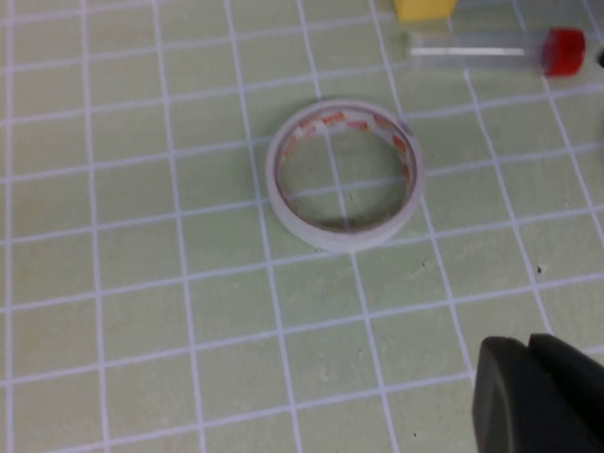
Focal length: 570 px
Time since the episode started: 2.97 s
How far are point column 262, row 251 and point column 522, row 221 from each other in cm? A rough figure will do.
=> ~17cm
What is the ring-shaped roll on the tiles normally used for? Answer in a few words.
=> Sticking or sealing things
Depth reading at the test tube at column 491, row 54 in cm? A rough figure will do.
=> 43cm.
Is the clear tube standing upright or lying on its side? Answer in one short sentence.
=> The clear tube is lying on its side.
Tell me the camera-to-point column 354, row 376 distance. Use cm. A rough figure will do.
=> I'd estimate 33cm.
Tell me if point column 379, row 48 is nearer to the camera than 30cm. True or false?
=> False
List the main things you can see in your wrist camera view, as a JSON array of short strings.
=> ["roll of tape", "clear tube with a red cap", "yellow object at the top edge", "black object at the lower right corner", "tiled surface"]
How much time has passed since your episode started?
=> 2.97 s
